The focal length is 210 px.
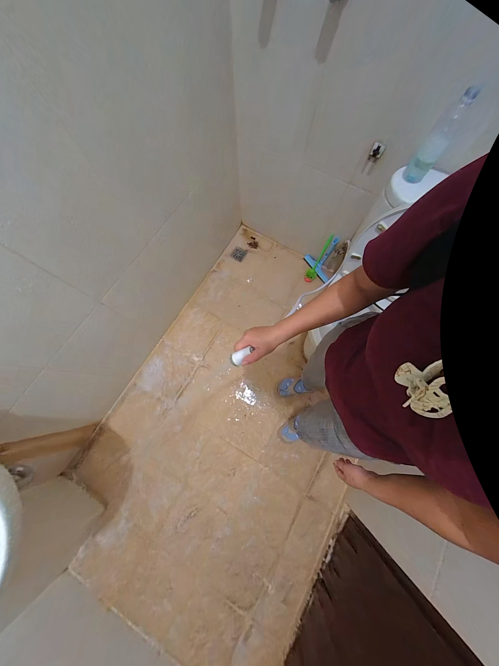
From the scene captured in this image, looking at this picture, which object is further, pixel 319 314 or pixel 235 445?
pixel 235 445

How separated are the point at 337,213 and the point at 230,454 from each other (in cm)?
140.9

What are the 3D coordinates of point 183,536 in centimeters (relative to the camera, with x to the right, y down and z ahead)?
(-33.1, 102.7, 108.0)

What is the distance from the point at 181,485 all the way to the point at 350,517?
2.833ft

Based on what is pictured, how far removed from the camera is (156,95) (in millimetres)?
536

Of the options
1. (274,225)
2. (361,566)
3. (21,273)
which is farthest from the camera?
(274,225)

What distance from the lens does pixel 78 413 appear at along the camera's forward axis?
3.357 ft

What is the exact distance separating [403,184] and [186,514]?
1.712 meters

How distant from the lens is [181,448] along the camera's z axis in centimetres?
118.4

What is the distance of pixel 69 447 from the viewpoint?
1068 millimetres

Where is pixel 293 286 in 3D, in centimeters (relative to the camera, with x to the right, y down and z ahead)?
(30.0, -31.0, 144.4)

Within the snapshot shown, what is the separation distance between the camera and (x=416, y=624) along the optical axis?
59.3 cm

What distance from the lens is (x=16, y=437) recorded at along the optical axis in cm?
79.7

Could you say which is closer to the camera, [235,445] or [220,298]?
[235,445]

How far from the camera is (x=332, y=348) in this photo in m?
0.489

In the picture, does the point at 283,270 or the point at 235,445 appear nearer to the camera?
the point at 235,445

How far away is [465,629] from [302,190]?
1.549 metres

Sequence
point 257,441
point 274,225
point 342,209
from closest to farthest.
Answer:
point 342,209, point 257,441, point 274,225

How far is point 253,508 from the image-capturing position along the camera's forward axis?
112.0 cm

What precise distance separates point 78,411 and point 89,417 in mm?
102

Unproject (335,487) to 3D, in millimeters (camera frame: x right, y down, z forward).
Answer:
(442, 792, 1100)

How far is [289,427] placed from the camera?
3.737 feet

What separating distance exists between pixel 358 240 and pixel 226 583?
65.18 inches
